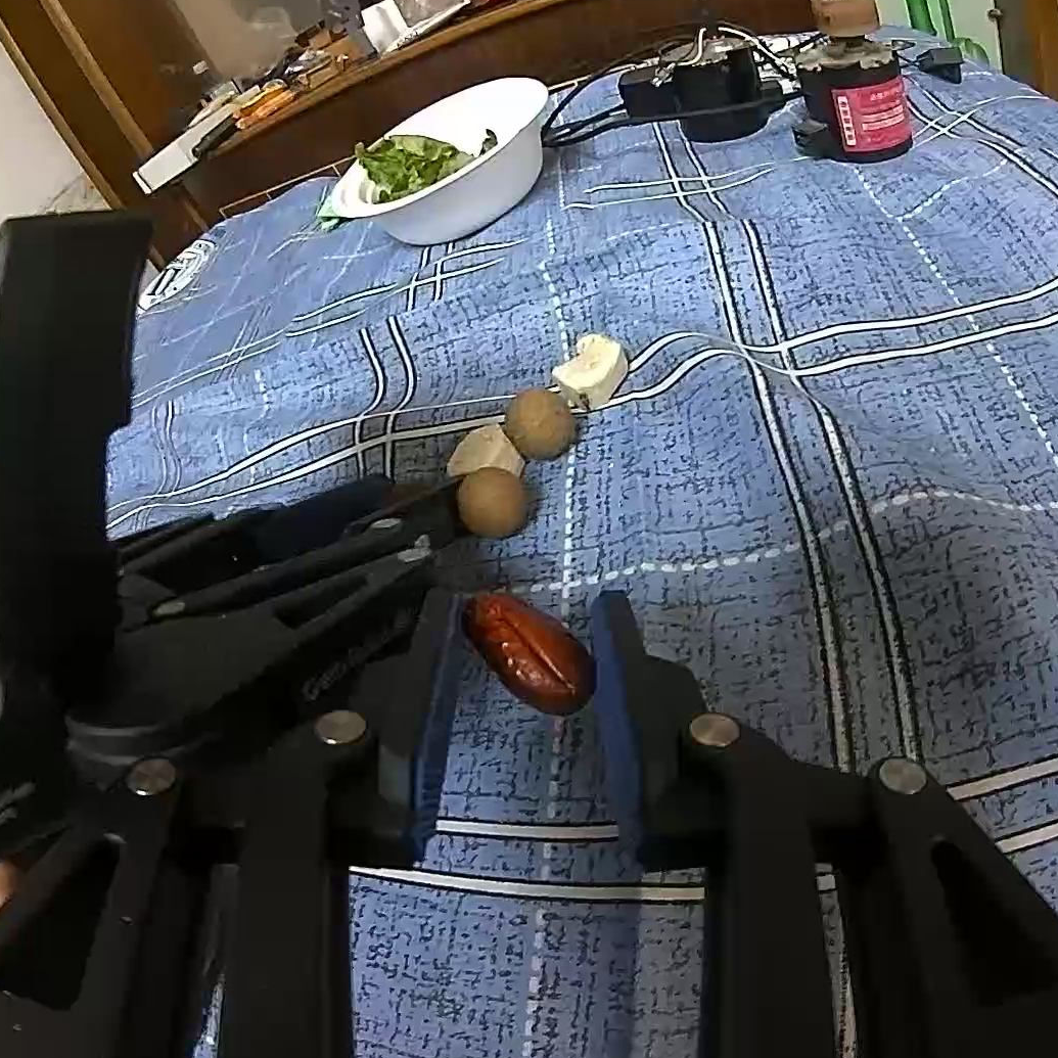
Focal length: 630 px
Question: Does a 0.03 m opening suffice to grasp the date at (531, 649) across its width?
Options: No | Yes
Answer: Yes

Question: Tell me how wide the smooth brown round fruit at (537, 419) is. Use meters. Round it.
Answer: 0.02 m

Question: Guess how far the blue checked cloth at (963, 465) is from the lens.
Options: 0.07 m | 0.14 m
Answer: 0.14 m

